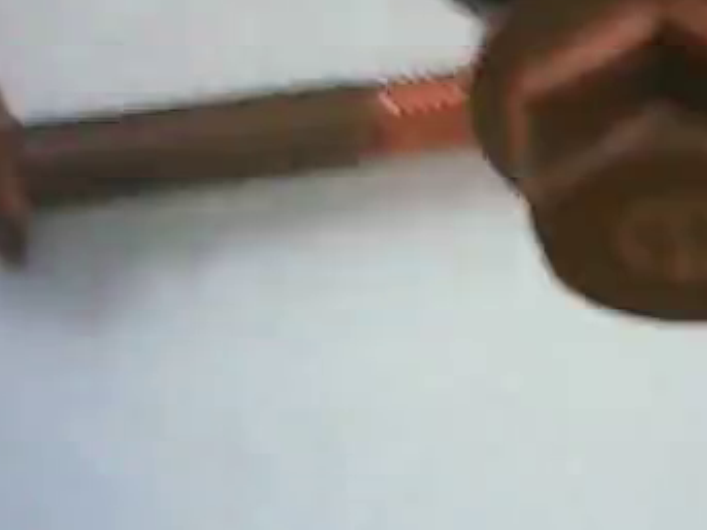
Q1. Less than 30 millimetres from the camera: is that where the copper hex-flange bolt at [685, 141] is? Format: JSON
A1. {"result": false}

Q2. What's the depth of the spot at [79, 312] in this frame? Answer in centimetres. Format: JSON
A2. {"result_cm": 23.8}

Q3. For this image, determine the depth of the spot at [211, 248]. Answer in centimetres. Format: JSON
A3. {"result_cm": 22.8}

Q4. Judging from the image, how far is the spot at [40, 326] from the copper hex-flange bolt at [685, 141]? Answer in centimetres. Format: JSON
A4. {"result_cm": 20.6}

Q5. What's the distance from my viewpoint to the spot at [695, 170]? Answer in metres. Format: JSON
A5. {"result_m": 0.064}

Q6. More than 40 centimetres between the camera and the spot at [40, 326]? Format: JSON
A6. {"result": false}

